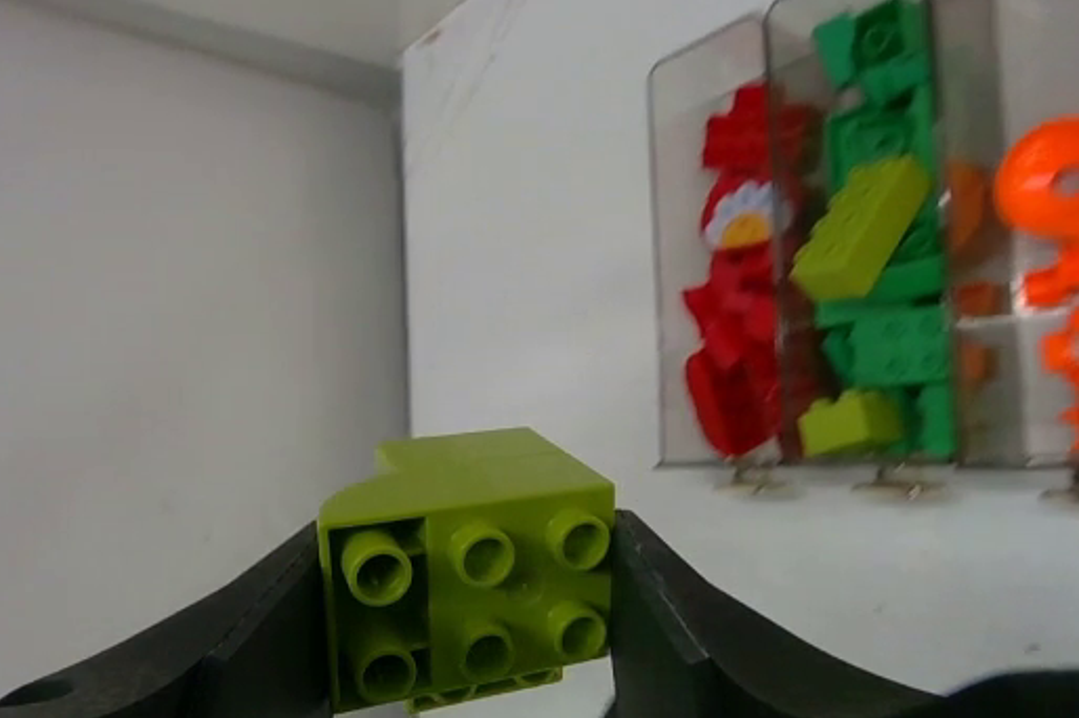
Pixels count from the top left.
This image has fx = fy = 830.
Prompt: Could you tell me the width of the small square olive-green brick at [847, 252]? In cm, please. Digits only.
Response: 3.4

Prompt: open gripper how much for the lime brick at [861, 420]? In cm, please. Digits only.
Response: 2.6

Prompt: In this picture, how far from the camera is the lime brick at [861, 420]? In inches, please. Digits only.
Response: 14.2

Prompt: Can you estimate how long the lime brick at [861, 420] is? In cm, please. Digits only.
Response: 4.3

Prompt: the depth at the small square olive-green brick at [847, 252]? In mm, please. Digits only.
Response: 348

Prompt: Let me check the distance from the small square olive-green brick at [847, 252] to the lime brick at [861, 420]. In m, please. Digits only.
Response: 0.073

